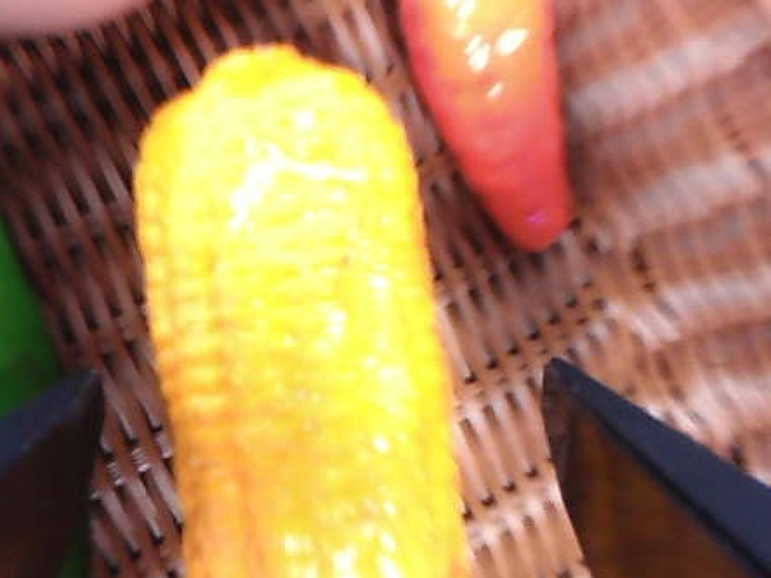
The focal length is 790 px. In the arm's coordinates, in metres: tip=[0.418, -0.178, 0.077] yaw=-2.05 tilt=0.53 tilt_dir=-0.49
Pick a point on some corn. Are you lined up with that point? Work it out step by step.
Corn: pixel (296, 353)
Spot straight below the gripper: (331, 384)
Gap right in the picture ~ -0.005 m
Gap up in the picture ~ 0.005 m
Picture right, in the arm's axes = (cos(yaw), sin(yaw)) = (cos(-2.05), sin(-2.05)) = (-0.461, -0.887)
Picture up, in the arm's axes = (-sin(yaw), cos(yaw)) = (0.887, -0.461)
Move = gap right * picture right + gap up * picture up = -0.005 * (-0.461, -0.887) + 0.005 * (0.887, -0.461) = (0.007, 0.002) m
Target = tip + move = (0.418, -0.178) + (0.007, 0.002) = (0.425, -0.176) m
Length of the move = sqrt(0.007**2 + 0.002**2) = 0.007 m
Lined up (within 0.02 m)? 0.007 < 0.02, so yes
